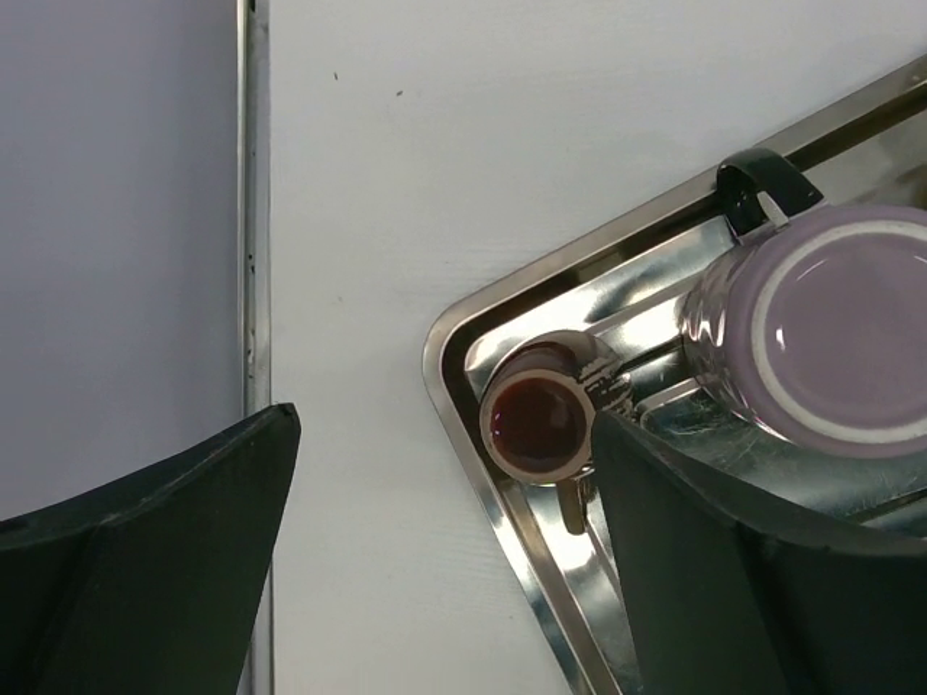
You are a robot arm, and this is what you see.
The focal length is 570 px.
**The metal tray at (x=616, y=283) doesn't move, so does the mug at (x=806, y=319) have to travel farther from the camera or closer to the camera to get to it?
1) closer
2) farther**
2)

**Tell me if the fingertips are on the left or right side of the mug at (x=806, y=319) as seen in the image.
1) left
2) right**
1)

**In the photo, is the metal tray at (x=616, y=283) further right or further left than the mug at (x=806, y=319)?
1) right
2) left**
2)

